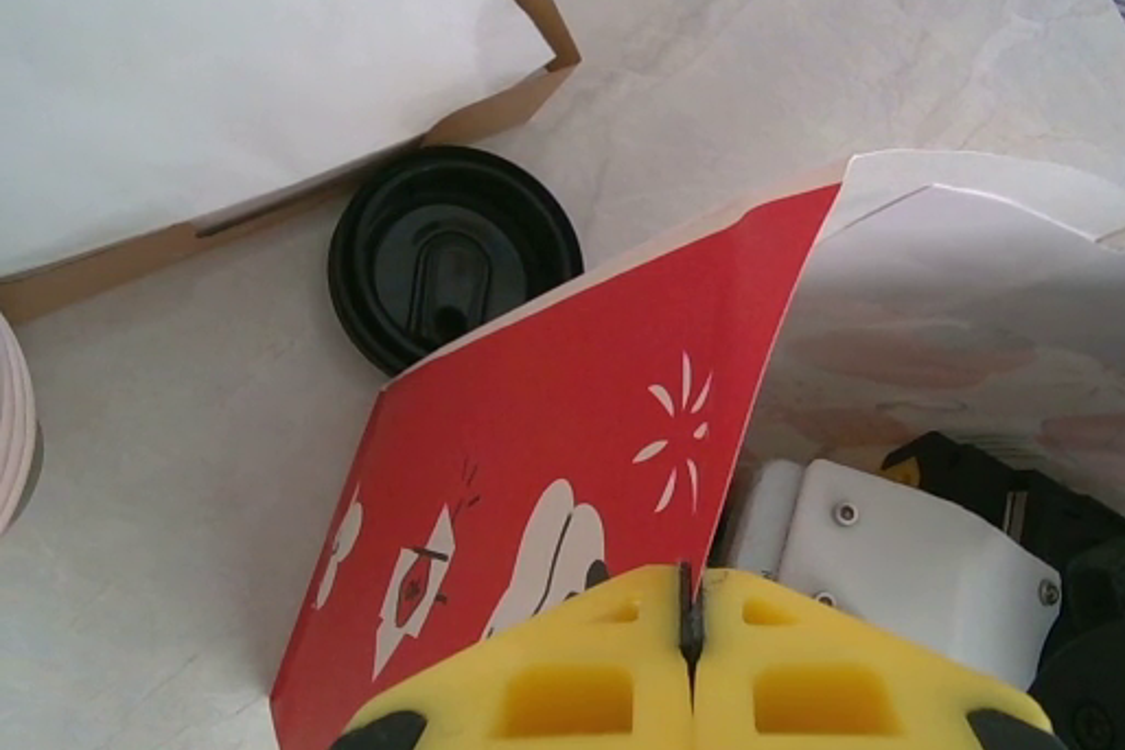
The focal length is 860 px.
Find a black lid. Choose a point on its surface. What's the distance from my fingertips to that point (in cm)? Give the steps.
Where the fingertips would meet: pixel (695, 618), depth: about 9.3 cm
Black lid: pixel (449, 237), depth: about 32.1 cm
Ahead = object depth - fingertip depth = 32.1 - 9.3 = 22.8 cm
Right of the fingertips: about -9.0 cm
Down from the fingertips: about -5.6 cm
Total distance = sqrt(ahead^2 + right^2 + down^2) = sqrt(22.8^2 + (-9.0)^2 + (-5.6)^2) = 25.1 cm
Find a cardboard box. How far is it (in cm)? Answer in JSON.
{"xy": [36, 291], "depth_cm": 24.7}
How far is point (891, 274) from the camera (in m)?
0.164
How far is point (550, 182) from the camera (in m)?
0.367
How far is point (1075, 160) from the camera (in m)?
0.555
